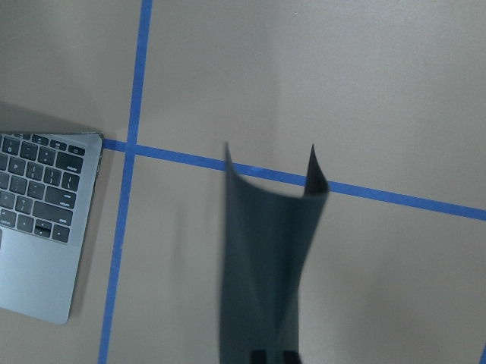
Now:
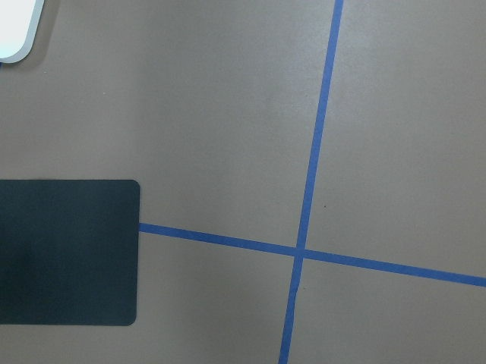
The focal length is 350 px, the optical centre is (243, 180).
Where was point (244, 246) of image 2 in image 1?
[464, 215]
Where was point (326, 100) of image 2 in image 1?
out of view
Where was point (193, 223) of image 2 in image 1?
[403, 185]
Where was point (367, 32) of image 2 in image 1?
out of view
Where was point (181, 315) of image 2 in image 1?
[382, 285]
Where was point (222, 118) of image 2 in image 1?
[454, 51]
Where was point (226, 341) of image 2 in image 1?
[430, 314]
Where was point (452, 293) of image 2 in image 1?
out of view
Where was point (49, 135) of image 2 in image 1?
[226, 70]
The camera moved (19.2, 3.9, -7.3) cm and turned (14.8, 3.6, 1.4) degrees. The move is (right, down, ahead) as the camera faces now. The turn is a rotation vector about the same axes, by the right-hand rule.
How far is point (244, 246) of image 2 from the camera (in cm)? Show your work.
Match in image 1: (464, 215)
Lens distortion: small
With the camera's turn undone = (464, 215) rotated by (-14.8, -3.6, -1.4) degrees = (448, 302)
Shift in x = 448 - 244 = 204 px
Pixels from centre = 448 - 243 = 205 px
Depth = (focal length × move right - pixels from centre × move ahead) / shift = (350 × 19.2 - 205 × (-7.3)) / 204 = (6720 - (-1496.5)) / 204 = 8216.5 / 204 = 40.3 cm
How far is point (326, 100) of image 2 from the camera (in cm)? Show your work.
Match in image 1: out of view, so can't triangulate
Depth ≈ 41.8 cm
